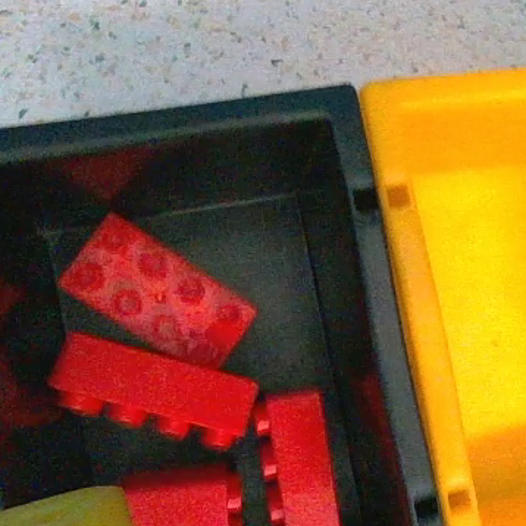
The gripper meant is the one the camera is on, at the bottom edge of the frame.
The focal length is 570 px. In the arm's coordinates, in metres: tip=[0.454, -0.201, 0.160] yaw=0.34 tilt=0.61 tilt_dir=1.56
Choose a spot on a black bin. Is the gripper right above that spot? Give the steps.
Black bin: pixel (130, 122)
Where the gripper would land: (284, 439)
Gap right in the image ≈ -0.048 m
Gap up in the image ≈ 0.089 m
Image right, in the arm's axes = (cos(yaw), sin(yaw)) = (cos(0.34), sin(0.34)) = (0.943, 0.333)
Image up, in the arm's axes = (-sin(yaw), cos(yaw)) = (-0.333, 0.943)
Move = gap right × image right + gap up × image up = -0.048 × (0.943, 0.333) + 0.089 × (-0.333, 0.943) = (-0.075, 0.068) m
New position = tip + move = (0.454, -0.201) + (-0.075, 0.068) = (0.379, -0.133) m
Length of the move = √((-0.075)² + 0.068²) = 0.101 m
Lined up (within 0.02 m)? 0.101 ≥ 0.02, so no
